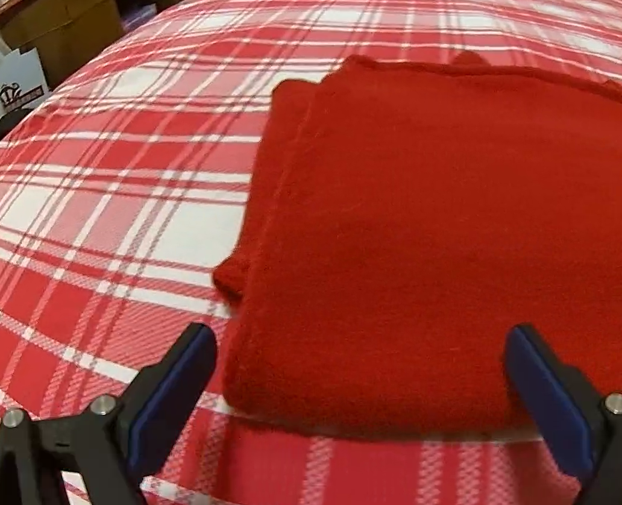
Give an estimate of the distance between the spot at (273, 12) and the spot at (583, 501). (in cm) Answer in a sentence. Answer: Between the spot at (273, 12) and the spot at (583, 501), the distance is 50.3 centimeters.
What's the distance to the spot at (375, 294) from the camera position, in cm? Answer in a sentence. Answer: The z-distance from the camera to the spot at (375, 294) is 13.0 centimeters.
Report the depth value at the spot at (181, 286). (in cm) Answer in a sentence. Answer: In this image, the depth of the spot at (181, 286) is roughly 16.7 centimeters.
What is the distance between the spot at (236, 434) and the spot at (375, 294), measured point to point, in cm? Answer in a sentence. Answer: The Euclidean distance from the spot at (236, 434) to the spot at (375, 294) measures 7.3 centimeters.
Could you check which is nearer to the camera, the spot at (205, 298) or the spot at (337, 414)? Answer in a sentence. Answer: Of the spot at (205, 298) and the spot at (337, 414), the lower depth value goes to the spot at (337, 414).
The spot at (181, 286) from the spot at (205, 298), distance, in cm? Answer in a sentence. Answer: The distance separating the spot at (181, 286) and the spot at (205, 298) is roughly 1.5 centimeters.
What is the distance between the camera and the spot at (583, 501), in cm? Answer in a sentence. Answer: Along the camera's viewing axis, the spot at (583, 501) is 3.8 centimeters out.
